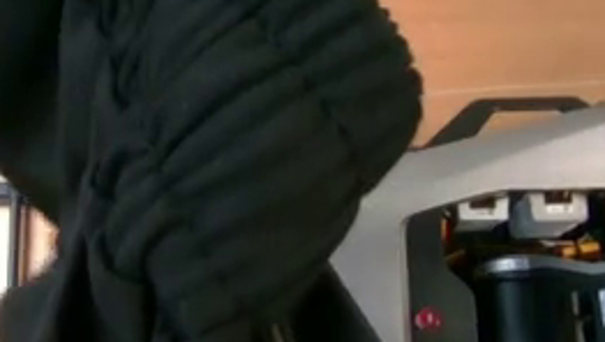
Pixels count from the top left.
camera-nearest of the spot at (x=553, y=202) and the spot at (x=525, y=24): the spot at (x=553, y=202)
depth of the spot at (x=426, y=338): 100 cm
the spot at (x=476, y=326) z-depth: 104 cm
the spot at (x=543, y=320) range from camera: 104 cm
the spot at (x=529, y=125) distance from lens: 105 cm
